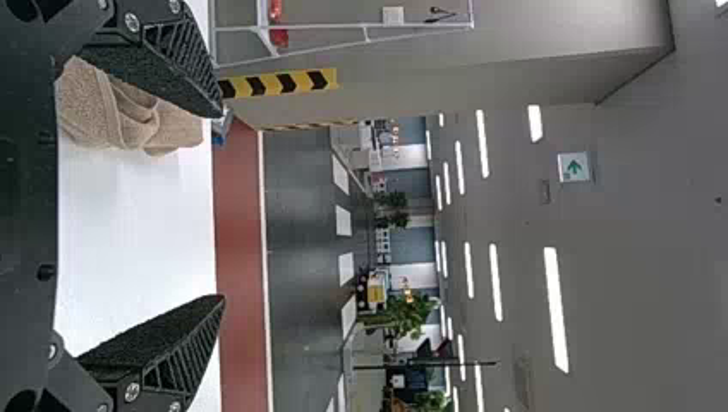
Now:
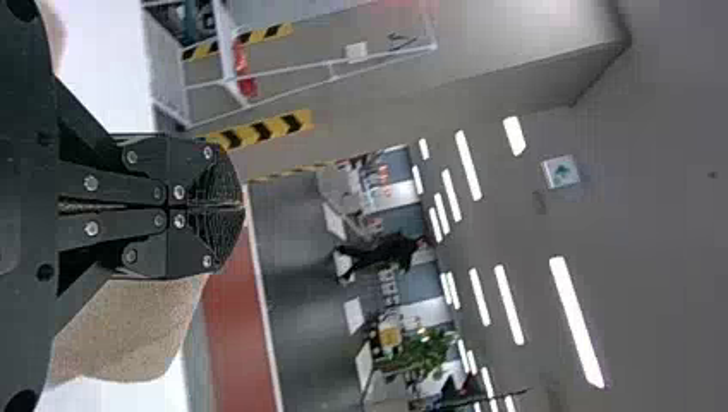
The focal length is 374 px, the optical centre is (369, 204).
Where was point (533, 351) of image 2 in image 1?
[508, 328]
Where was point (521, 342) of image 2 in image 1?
[500, 318]
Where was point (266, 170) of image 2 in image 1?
[285, 121]
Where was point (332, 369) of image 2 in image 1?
[318, 315]
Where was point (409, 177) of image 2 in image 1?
[421, 141]
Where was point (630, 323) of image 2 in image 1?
[606, 321]
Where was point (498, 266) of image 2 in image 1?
[492, 245]
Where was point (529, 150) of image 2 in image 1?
[546, 139]
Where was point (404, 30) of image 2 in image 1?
[445, 0]
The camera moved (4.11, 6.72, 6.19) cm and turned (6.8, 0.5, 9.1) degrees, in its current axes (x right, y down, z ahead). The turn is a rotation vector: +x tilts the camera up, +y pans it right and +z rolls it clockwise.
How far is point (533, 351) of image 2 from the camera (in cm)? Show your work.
Match in image 1: (508, 328)
Lens distortion: small
Corrected for the turn = (508, 328) rotated by (-6.8, -0.5, -9.1) degrees = (533, 354)
Parallax in y = 354 - 351 = 3 px, too small to triangulate
Estimated depth: about 534.6 cm
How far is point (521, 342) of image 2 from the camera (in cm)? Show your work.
Match in image 1: (500, 318)
Lens distortion: small
Corrected for the turn = (500, 318) rotated by (-6.8, -0.5, -9.1) degrees = (522, 345)
Parallax in y = 345 - 342 = 3 px, too small to triangulate
Estimated depth: about 582.2 cm
